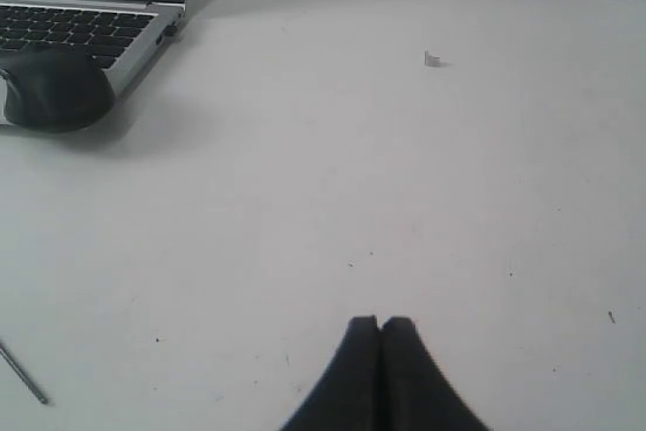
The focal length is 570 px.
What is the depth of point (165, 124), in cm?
41.7
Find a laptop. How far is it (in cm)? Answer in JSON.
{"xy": [88, 9], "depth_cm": 51.4}
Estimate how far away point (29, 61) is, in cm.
36.7
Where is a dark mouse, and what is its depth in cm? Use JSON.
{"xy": [53, 89], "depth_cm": 36.6}
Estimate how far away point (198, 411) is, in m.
0.244
